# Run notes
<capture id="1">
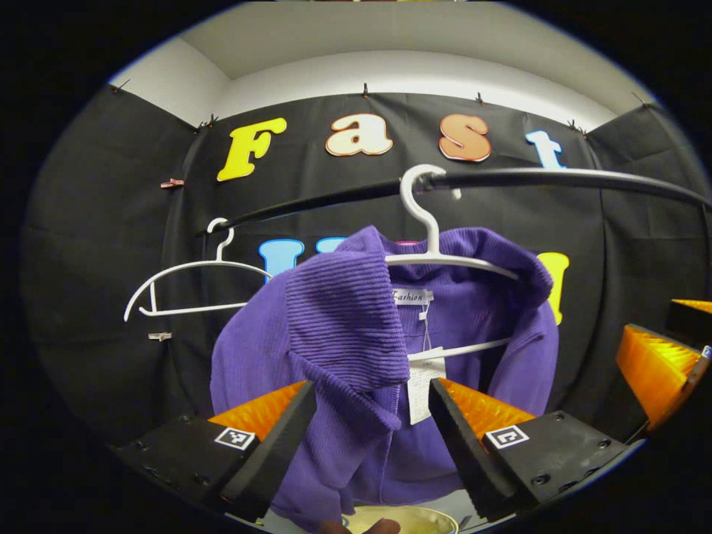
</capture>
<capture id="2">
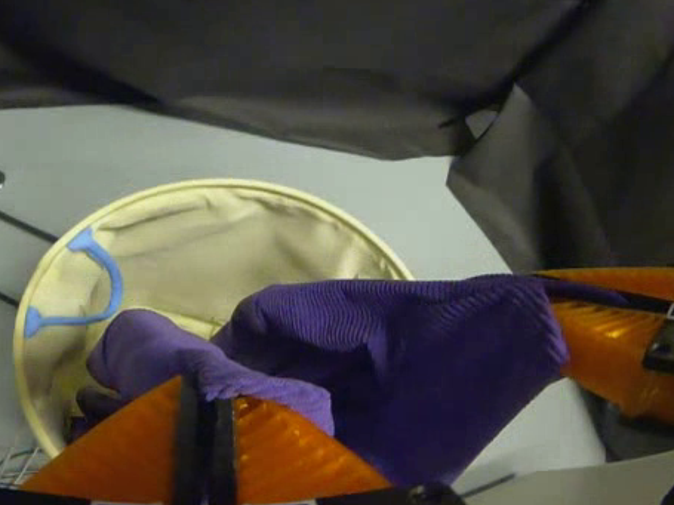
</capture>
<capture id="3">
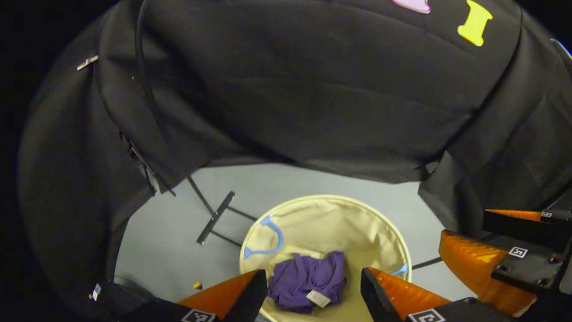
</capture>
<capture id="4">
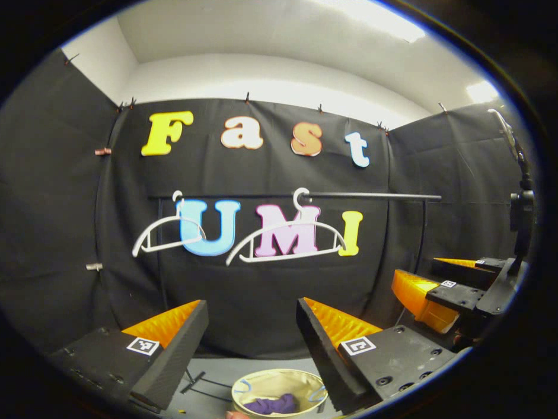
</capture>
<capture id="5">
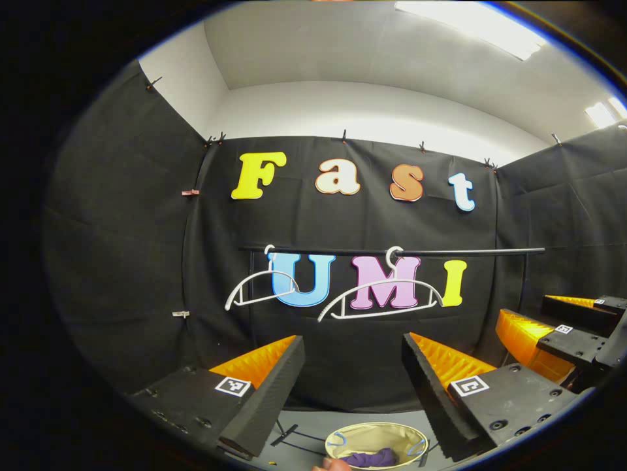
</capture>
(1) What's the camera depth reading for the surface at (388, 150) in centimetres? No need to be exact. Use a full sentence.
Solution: The surface at (388, 150) sits 110 centimetres from the camera.
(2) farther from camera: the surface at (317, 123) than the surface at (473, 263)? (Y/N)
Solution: Y
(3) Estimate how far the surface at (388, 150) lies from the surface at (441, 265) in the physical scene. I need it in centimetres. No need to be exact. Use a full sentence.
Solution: Between the surface at (441, 265) and the surface at (388, 150), the distance is 82 centimetres.
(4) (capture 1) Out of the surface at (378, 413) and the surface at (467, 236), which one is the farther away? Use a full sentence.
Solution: Of the surface at (378, 413) and the surface at (467, 236), the one sitting further away is the surface at (467, 236).
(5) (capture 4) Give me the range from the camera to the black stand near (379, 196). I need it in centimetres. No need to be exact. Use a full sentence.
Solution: Relative to the camera, the black stand near (379, 196) sits at a depth of 45 centimetres.
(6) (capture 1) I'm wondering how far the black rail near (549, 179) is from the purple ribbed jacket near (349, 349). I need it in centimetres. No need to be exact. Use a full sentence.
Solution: The purple ribbed jacket near (349, 349) and the black rail near (549, 179) sit about 22 centimetres from each other.
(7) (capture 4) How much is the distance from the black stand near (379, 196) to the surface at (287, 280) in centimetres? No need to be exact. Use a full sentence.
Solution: Between the black stand near (379, 196) and the surface at (287, 280), the distance is 73 centimetres.
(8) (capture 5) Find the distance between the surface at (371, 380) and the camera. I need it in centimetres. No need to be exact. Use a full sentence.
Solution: The photo places the surface at (371, 380) at a depth of 86 centimetres.
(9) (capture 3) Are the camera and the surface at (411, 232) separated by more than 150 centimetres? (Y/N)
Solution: N
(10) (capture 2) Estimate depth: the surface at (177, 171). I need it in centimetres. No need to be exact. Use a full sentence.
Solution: The depth of the surface at (177, 171) is 85 centimetres.
